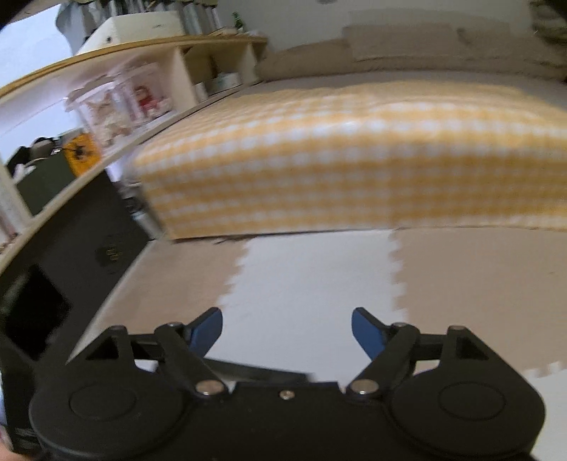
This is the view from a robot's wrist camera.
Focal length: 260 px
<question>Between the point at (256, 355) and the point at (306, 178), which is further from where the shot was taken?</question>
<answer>the point at (306, 178)</answer>
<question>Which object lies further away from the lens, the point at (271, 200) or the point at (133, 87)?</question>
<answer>the point at (133, 87)</answer>
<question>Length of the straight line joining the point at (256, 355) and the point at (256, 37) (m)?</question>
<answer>~1.669 m</answer>
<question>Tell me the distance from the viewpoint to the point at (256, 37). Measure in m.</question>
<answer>~1.222 m</answer>
